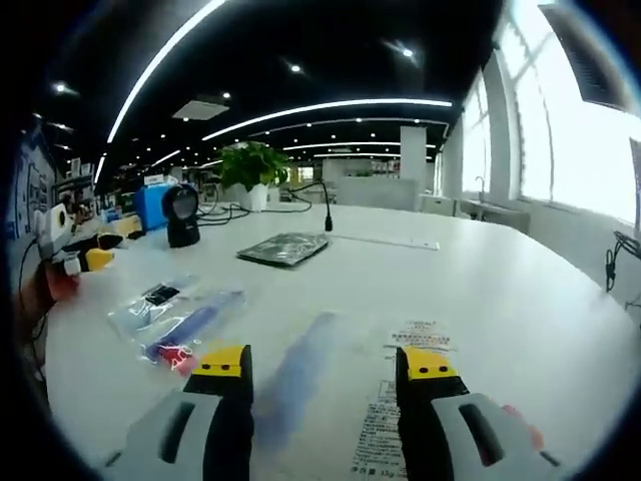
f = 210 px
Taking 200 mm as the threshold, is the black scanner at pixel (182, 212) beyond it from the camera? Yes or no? Yes
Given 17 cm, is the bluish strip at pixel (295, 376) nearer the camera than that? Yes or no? Yes
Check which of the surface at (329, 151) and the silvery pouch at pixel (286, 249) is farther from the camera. The surface at (329, 151).
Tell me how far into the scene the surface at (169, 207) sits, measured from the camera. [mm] I'd say 354 mm.
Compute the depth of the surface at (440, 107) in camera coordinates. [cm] Close to 331 cm.
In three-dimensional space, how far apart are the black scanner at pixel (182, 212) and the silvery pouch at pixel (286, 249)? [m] About 0.26 m, straight-line.
